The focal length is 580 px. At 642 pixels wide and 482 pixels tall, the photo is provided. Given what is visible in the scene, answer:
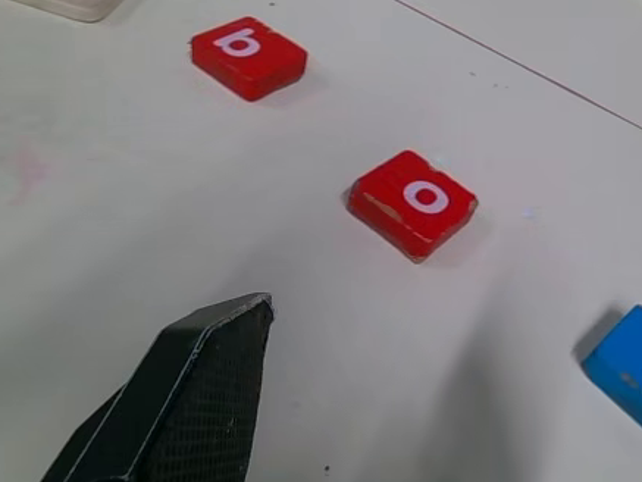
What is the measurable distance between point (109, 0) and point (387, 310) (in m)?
0.16

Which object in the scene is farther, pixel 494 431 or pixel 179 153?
pixel 179 153

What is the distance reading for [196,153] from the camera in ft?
0.62

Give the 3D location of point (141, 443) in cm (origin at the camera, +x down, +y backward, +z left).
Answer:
(2.1, -6.1, 1.9)

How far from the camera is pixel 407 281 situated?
0.17 m

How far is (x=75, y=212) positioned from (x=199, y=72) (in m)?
0.08

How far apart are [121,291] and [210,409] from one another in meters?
0.08

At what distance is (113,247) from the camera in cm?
15.8

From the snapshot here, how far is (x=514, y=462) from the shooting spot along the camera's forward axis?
140 millimetres

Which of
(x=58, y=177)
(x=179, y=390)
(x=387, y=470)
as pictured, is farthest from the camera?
(x=58, y=177)

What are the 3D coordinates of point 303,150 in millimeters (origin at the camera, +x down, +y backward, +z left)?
(-30, -200, 6)

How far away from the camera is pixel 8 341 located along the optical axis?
137 mm

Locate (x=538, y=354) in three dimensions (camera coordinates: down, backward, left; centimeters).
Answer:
(3.4, -16.4, -6.4)

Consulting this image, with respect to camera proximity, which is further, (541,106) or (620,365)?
(541,106)

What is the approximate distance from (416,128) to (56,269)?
0.14m

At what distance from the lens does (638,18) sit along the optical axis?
35.4cm

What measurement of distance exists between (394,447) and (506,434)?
0.105 ft

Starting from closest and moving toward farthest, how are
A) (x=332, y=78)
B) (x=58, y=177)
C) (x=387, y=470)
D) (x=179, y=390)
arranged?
(x=179, y=390), (x=387, y=470), (x=58, y=177), (x=332, y=78)

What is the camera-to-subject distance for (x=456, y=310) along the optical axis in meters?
0.17

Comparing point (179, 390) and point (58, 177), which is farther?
point (58, 177)

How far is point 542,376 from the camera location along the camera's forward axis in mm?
159

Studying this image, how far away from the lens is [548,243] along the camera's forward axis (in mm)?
197
